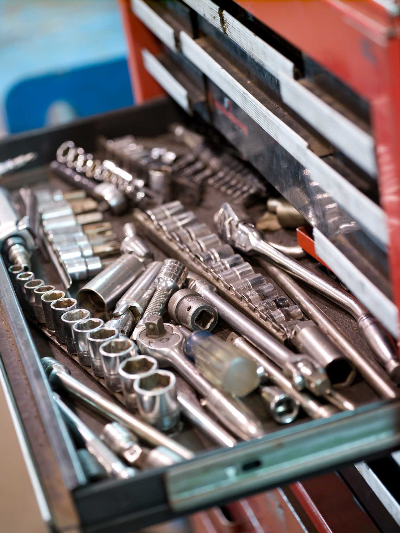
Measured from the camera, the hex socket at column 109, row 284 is 29 in away.
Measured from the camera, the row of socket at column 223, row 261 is 30 in away.
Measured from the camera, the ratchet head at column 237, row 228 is 31 in away.
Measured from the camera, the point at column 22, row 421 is 24 in away.
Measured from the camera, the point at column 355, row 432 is 22 in away.
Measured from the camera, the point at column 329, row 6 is 22 in away.
